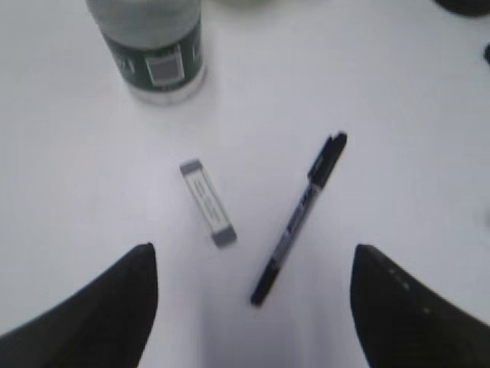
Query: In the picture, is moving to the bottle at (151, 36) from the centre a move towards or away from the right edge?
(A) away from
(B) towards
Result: A
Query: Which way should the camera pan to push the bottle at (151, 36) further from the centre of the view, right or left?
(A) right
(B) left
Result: A
